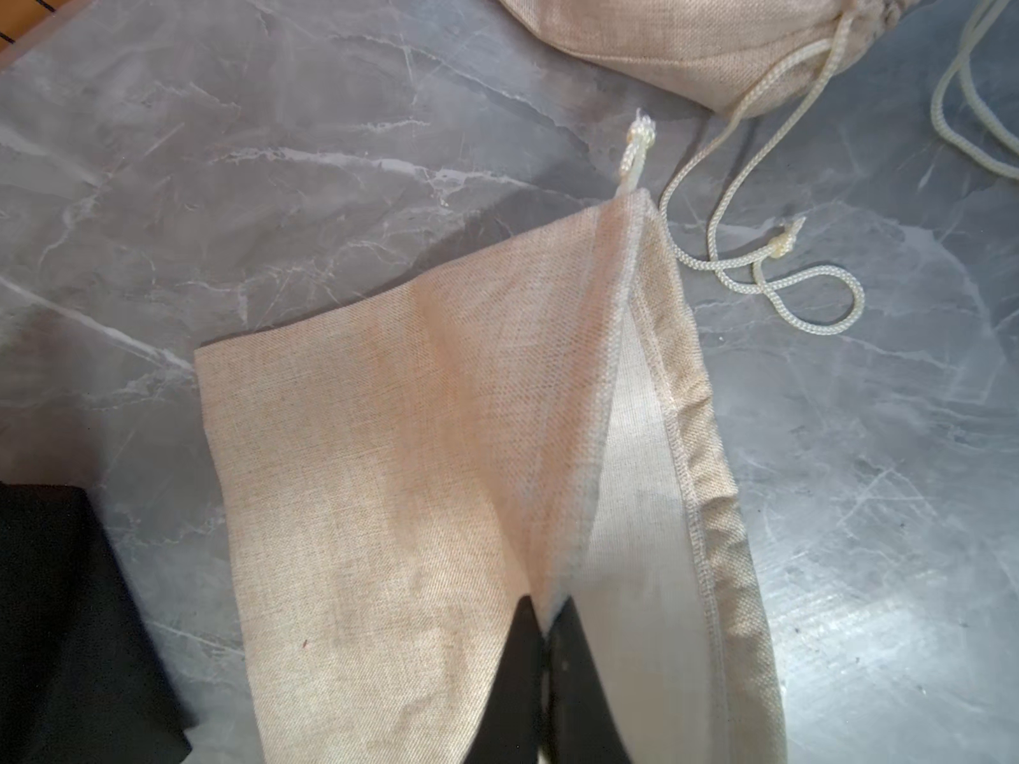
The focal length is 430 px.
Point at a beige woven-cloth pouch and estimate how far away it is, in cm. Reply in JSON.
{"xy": [402, 500], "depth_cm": 20.2}
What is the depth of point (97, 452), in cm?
23.2
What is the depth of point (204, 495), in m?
0.221
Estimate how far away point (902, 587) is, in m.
0.175
